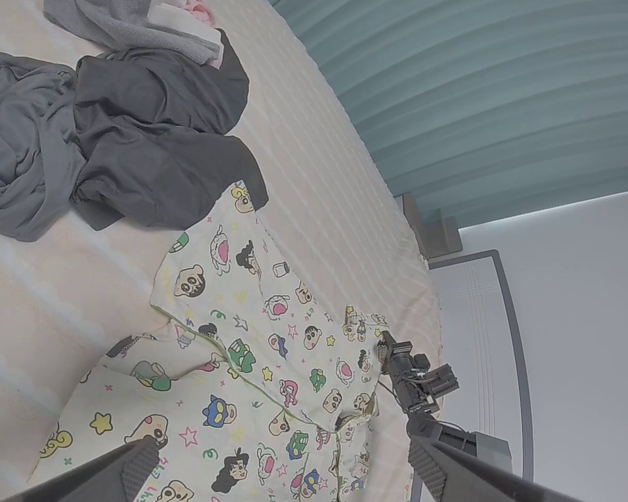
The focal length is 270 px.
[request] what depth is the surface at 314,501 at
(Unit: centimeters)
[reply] 33.2 centimeters
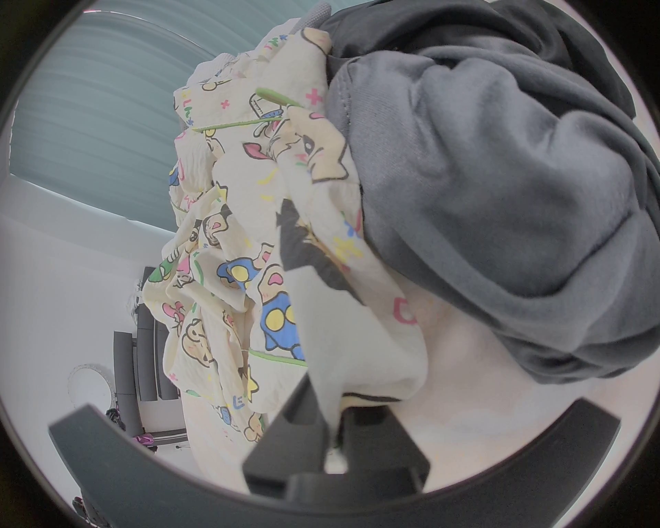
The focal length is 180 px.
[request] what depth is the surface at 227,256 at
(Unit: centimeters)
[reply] 11.0 centimeters
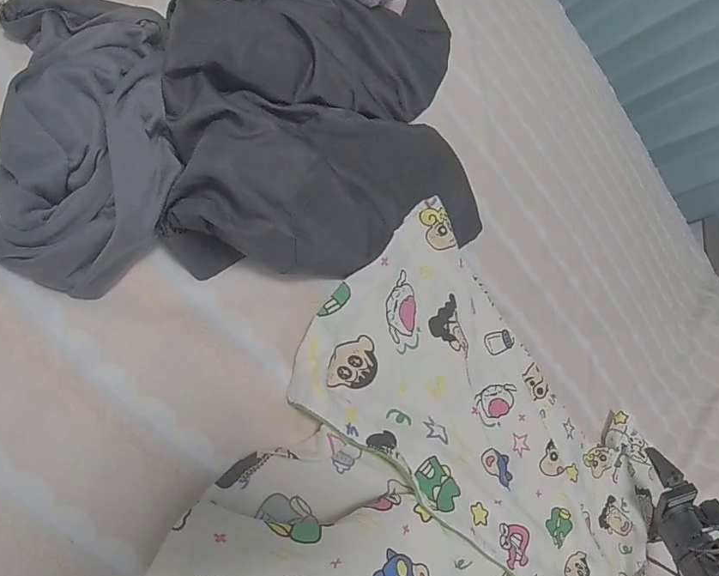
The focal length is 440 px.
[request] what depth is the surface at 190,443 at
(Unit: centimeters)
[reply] 26.2 centimeters
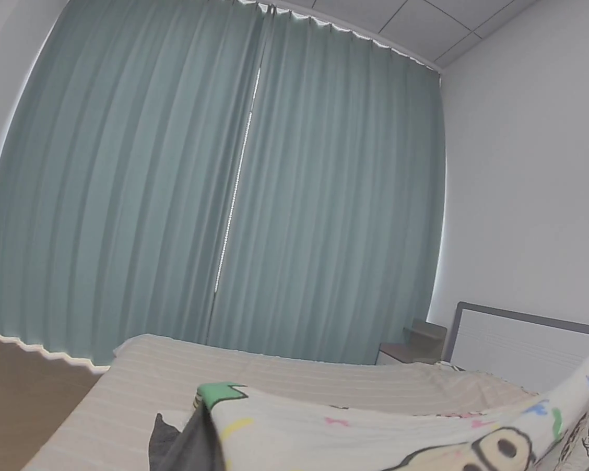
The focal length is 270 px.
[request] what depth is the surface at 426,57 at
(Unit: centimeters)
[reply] 217.8 centimeters
